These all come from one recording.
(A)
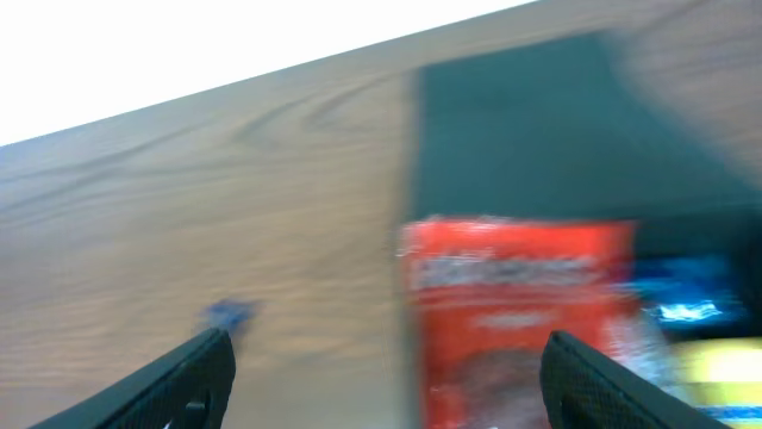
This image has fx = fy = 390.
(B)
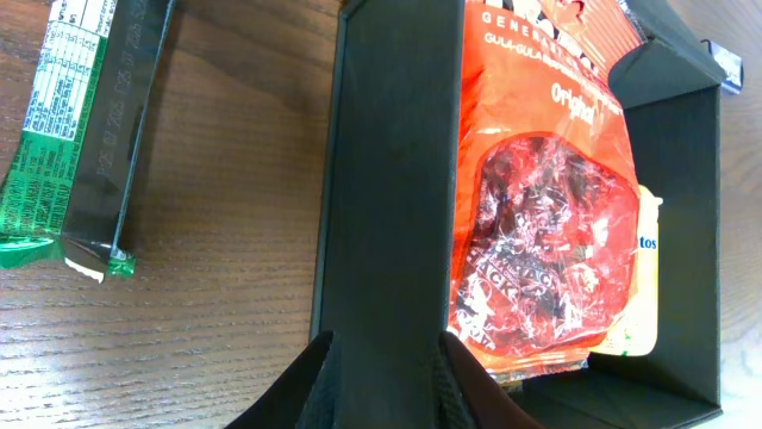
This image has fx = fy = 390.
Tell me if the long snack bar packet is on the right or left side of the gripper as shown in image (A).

right

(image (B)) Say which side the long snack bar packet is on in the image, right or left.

left

